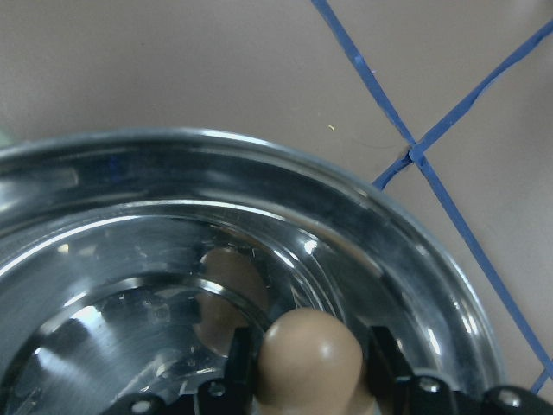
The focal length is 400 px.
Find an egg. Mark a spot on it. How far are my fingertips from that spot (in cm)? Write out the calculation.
Where the fingertips would meet: pixel (309, 352), depth ≈ 16.0 cm
Egg: pixel (309, 359), depth ≈ 13.7 cm
Forward = object depth − fingertip depth = 13.7 − 16.0 = -2.3 cm
Right of the fingertips ≈ -0.2 cm
Down from the fingertips ≈ -0.6 cm
Total distance = √(forward² + right² + down²) = √((-2.3)² + (-0.2)² + (-0.6)²) = 2.4 cm
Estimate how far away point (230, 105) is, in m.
0.241
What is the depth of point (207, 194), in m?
0.168
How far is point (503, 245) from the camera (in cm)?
32.5
